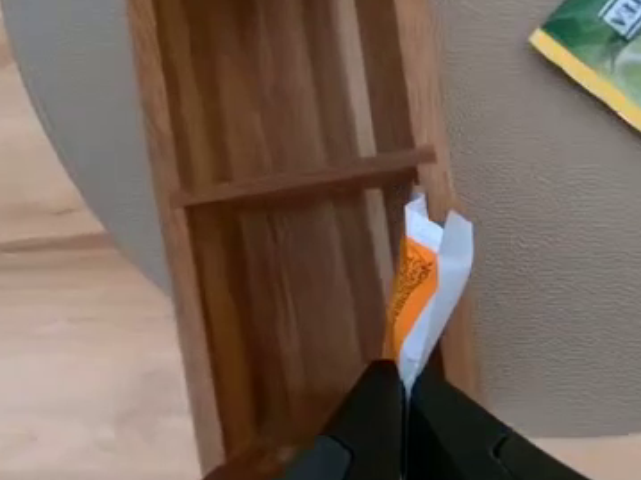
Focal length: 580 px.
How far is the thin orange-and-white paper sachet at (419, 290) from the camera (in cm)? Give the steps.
True size ≈ 1.2 cm
Endpoints: (395, 288), (460, 296)
Apparent size = √((460 − 395)² + (296 − 288)²) = 65 px
Depth = focal length × true size / apparent size = 580 × 1.2 / 65 = 10.7 cm
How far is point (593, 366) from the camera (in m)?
0.18
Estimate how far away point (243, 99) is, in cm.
18.8
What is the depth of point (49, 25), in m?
0.21
